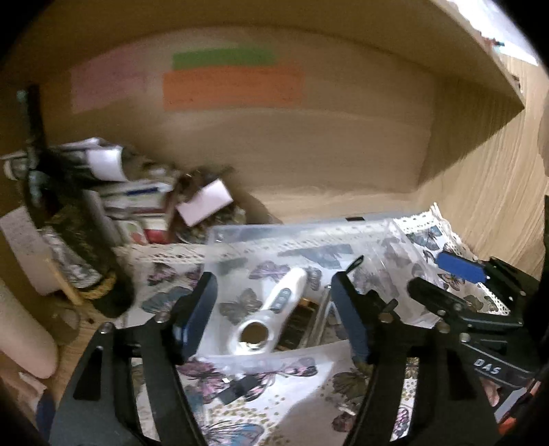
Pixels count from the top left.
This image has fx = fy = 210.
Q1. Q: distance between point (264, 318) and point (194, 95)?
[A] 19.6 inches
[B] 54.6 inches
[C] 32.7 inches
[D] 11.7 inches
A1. [D]

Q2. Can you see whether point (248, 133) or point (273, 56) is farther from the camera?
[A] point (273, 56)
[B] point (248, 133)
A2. [B]

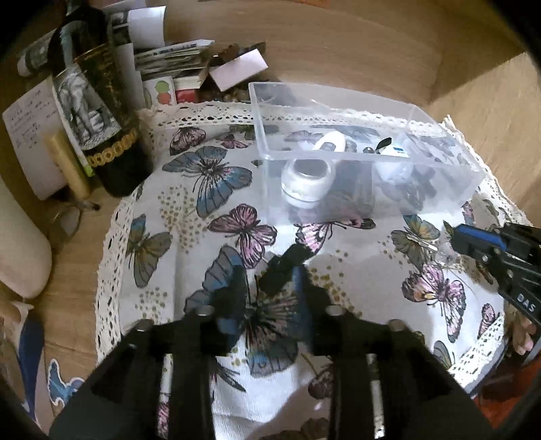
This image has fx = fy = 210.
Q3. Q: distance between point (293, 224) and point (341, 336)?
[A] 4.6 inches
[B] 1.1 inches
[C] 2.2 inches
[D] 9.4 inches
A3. [A]

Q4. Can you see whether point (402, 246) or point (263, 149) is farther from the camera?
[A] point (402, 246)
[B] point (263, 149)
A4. [A]

